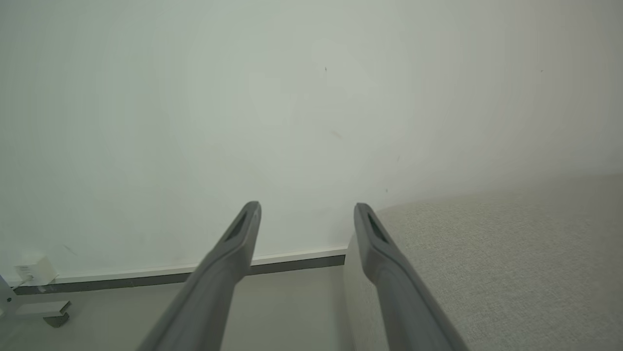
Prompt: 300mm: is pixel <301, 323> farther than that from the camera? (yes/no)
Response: Yes.

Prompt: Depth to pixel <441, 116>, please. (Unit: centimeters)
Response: Approx. 61.4cm.

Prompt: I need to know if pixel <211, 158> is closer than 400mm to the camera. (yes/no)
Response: No.

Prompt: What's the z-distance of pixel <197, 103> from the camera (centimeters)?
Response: Approx. 58.2cm.

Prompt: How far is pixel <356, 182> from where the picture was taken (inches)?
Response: Approx. 27.0in.

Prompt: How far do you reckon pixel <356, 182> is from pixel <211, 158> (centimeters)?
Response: Approx. 40.5cm.

